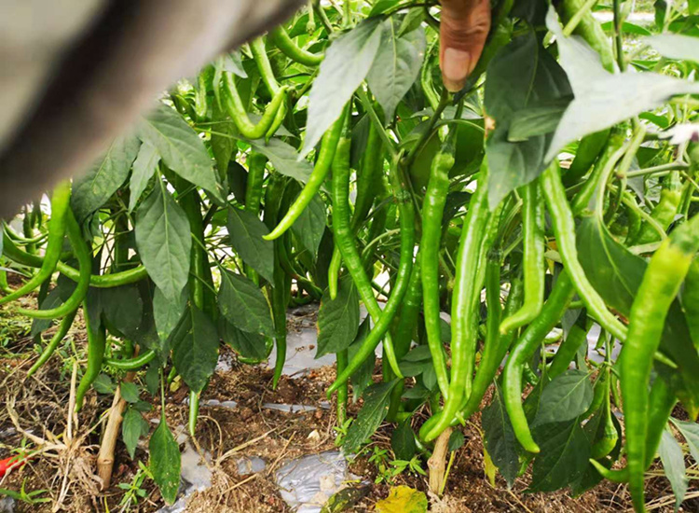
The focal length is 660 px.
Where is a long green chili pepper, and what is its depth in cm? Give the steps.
Pixel: (462, 310)
Opposite edges: (437, 436), (485, 164)
Size in the image = sqrt((485 - 437)^2 + (436 - 164)^2) = 276 px
Real size: about 17.4 cm
Depth = focal length * real size / size in the image = 660 * 17.4 / 276 = 41.6 cm
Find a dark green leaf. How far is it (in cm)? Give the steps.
Pixel: (340, 77)
Opposite edges: (301, 154), (374, 18)
Size in the image = sqrt((374 - 301)^2 + (154 - 18)^2) = 154 px
Real size: about 8.1 cm
Depth = focal length * real size / size in the image = 660 * 8.1 / 154 = 34.7 cm
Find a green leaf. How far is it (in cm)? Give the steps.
Pixel: (513, 96)
Opposite edges: (494, 206), (531, 31)
Size in the image = sqrt((531 - 494)^2 + (206 - 31)^2) = 179 px
Real size: about 9.4 cm
Depth = focal length * real size / size in the image = 660 * 9.4 / 179 = 34.7 cm
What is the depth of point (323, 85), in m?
0.335
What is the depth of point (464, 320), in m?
0.415
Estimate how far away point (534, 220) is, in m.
0.374
